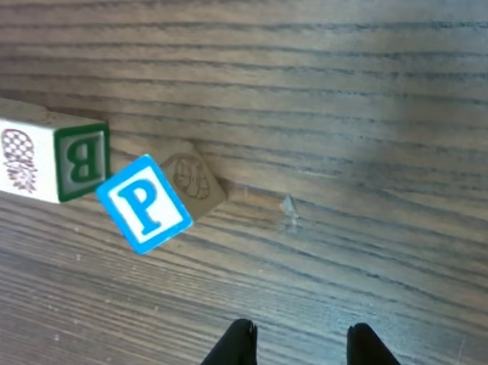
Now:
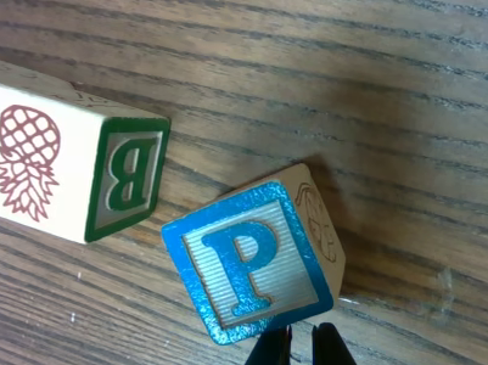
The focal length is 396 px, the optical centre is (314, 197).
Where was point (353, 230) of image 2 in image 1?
[228, 178]
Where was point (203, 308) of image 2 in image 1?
[127, 234]
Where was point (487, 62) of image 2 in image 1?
[284, 60]
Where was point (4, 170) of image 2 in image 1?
[9, 166]
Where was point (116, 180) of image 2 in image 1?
[72, 165]
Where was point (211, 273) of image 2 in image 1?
[126, 212]
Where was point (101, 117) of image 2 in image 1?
[52, 130]
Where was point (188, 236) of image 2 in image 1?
[110, 193]
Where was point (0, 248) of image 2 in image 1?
[27, 218]
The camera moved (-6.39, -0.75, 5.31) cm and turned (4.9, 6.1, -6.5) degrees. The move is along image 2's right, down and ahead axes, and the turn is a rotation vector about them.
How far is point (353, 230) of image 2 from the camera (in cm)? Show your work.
In image 1: (228, 178)
Lens distortion: small
Without the rotation = (228, 178) rotated by (-4.9, -6.1, 6.5) degrees = (184, 199)
Disparity in x = 184 - 353 = -169 px
Pixels from centre = 184 - 314 = -130 px
Depth = (focal length * move right - pixels from centre * move ahead) / disparity = (396 * (-6.39) - (-130) * 5.31) / (-169) = (-2530.44 - (-690.3)) / (-169) = -1840.14 / (-169) = 10.9 cm
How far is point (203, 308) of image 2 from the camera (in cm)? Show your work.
In image 1: (127, 234)
Lens distortion: small
Without the rotation = (127, 234) rotated by (-4.9, -6.1, 6.5) degrees = (65, 246)
Disparity in x = 65 - 203 = -138 px
Pixels from centre = 65 - 314 = -249 px
Depth = (focal length * move right - pixels from centre * move ahead) / disparity = (396 * (-6.39) - (-249) * 5.31) / (-138) = (-2530.44 - (-1322.19)) / (-138) = -1208.25 / (-138) = 8.8 cm
